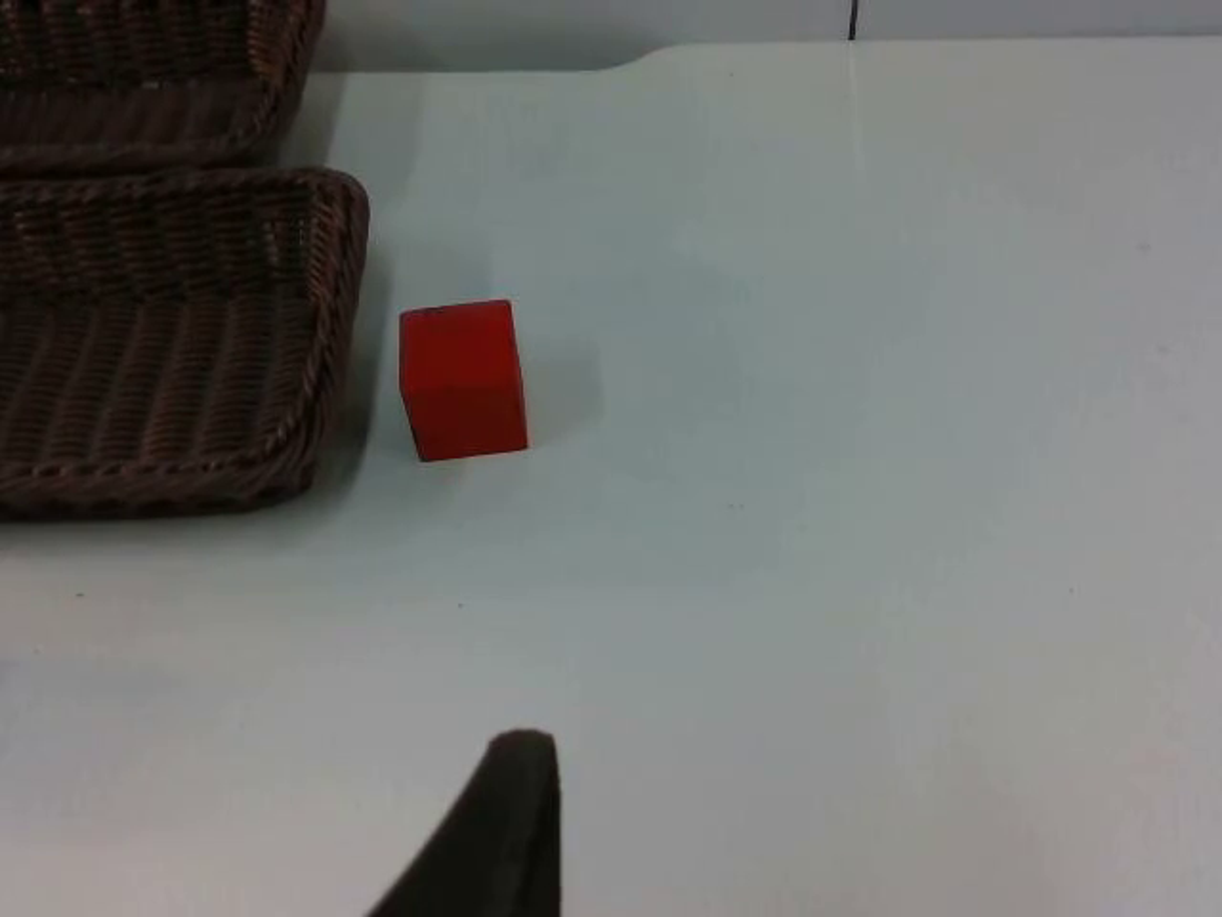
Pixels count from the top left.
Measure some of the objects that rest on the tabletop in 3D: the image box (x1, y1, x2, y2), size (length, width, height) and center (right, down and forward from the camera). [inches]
1. red cube: [399, 300, 529, 460], [1.9, 1.8, 2.0], [-2.5, -1.2, 20.2] in

